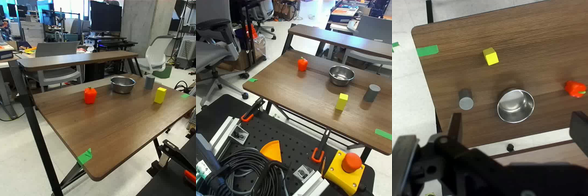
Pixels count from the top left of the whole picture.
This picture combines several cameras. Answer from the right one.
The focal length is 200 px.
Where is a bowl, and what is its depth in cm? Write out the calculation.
Location: (515, 106)
Edges: (497, 106), (534, 106)
Size in the image = 534 − 497 = 37 px
Real size ≈ 12.4 cm
Distance = focal length × real size ÷ size in the image = 200 × 12.4 ÷ 37 = 67.0 cm
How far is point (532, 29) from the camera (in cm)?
57.7
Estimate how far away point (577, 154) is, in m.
0.737
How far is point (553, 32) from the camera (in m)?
0.586
